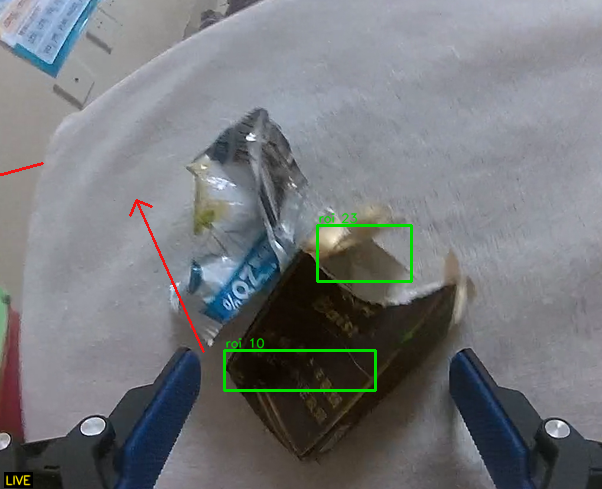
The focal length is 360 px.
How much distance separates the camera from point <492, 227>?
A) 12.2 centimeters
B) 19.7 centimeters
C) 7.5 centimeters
A
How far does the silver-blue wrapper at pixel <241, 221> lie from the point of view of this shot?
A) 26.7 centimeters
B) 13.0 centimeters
B
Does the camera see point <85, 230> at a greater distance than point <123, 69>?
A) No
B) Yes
A
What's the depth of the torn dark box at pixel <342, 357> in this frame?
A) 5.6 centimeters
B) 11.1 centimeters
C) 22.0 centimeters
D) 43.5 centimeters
B
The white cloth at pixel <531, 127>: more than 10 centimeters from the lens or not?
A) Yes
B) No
A
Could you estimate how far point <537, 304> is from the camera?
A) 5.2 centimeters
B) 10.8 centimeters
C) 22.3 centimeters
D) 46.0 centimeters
B
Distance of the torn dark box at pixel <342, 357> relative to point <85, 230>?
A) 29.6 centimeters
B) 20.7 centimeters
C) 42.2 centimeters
B
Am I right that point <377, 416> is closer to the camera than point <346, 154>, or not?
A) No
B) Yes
B
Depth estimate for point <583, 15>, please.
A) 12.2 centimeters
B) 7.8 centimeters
A
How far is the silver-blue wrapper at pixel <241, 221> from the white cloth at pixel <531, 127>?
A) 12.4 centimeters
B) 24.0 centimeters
A
